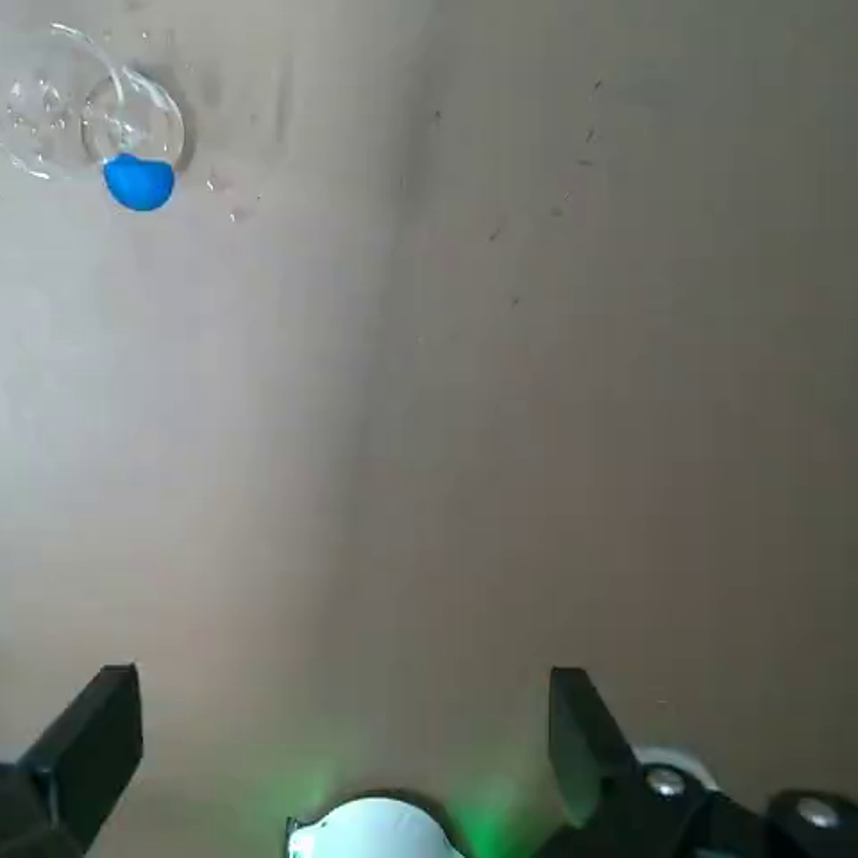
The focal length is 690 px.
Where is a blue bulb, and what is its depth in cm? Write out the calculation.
Pixel: (142, 186)
Edge pixels: (106, 182), (174, 182)
Span in the image = 174 - 106 = 68 px
True span ≈ 3.5 cm
Depth = focal length · true span / span in the image = 690 · 3.5 / 68 = 35.5 cm
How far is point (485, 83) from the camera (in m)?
0.524
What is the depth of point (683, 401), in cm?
57.8
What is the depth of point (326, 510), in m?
0.618
